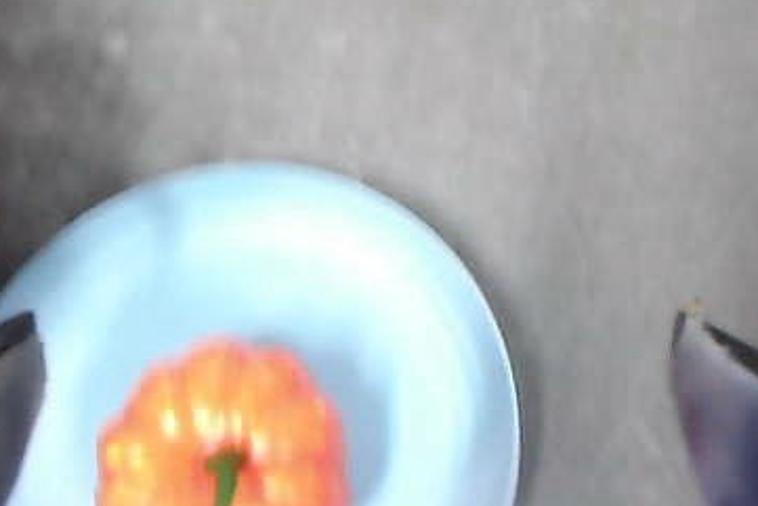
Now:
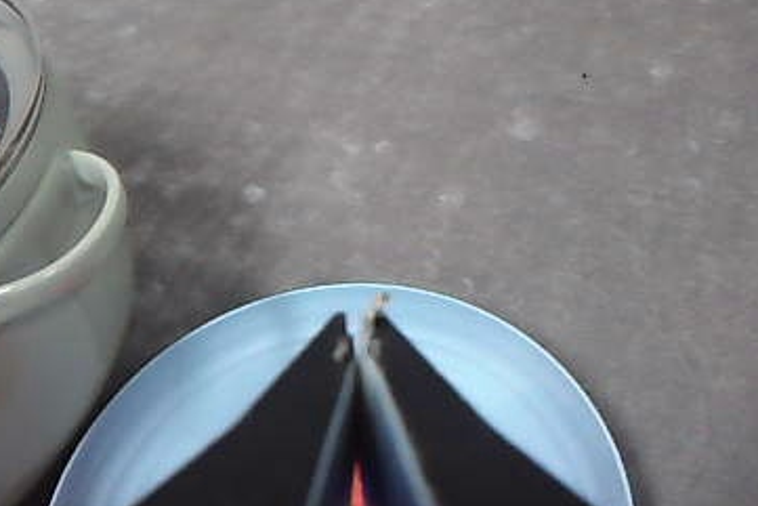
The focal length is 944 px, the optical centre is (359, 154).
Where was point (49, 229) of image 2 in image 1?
out of view
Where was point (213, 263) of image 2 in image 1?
[78, 135]
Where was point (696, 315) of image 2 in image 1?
[581, 167]
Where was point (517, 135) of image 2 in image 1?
out of view
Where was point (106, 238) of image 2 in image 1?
out of view
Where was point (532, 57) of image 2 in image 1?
out of view
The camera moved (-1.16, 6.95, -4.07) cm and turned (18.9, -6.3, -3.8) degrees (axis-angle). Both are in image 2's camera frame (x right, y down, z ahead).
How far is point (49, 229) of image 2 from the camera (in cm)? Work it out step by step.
In image 1: out of view, so can't triangulate
Depth ≈ 31.8 cm
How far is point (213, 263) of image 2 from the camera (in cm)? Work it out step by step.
In image 1: (78, 135)
Lens distortion: small
With the camera's turn undone = (78, 135) rotated by (-18.9, 6.3, 3.8) degrees = (170, 436)
Disparity in y = 436 − 263 = 173 px
Pixels from centre = 436 − 154 = 282 px
Depth = (focal length × move down − pixels from centre × move ahead) ÷ disparity = (944 × 6.95 − 282 × (-4.07)) ÷ 173 = (6560.8 − (-1147.74)) ÷ 173 = 7708.54 ÷ 173 = 44.6 cm
